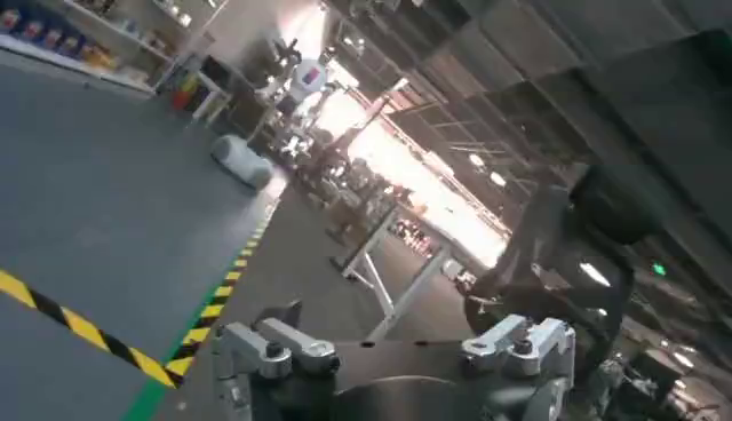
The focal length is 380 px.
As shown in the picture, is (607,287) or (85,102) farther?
(85,102)

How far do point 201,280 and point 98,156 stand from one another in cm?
96.0

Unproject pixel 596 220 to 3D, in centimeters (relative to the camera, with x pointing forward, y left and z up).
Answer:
(105.9, -63.6, -0.6)

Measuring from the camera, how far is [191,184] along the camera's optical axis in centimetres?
253.4

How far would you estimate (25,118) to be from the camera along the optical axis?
1.68 metres

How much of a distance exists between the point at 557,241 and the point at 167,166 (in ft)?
7.82

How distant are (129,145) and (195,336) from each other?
171.6 cm

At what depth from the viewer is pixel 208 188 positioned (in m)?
2.74

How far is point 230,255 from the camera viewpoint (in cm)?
190.3

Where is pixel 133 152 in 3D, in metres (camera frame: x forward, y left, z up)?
(2.268, 1.433, 0.394)

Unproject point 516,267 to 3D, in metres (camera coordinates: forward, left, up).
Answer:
(0.997, -0.385, -0.129)

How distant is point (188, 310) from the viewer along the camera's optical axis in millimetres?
1253

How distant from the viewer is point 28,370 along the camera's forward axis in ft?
2.38

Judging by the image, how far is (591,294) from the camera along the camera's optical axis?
3.334 feet

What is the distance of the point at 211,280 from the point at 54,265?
572mm

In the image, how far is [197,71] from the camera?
4.65 meters

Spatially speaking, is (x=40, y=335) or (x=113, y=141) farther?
(x=113, y=141)

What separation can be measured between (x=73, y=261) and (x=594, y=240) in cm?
149.8

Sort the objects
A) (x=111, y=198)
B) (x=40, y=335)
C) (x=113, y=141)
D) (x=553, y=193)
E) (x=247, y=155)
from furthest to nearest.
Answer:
1. (x=247, y=155)
2. (x=113, y=141)
3. (x=111, y=198)
4. (x=553, y=193)
5. (x=40, y=335)

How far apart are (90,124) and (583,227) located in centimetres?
259.8

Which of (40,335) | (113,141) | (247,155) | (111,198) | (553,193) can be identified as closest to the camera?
(40,335)

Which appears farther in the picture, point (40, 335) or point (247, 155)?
point (247, 155)

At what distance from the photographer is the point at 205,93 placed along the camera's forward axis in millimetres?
4885
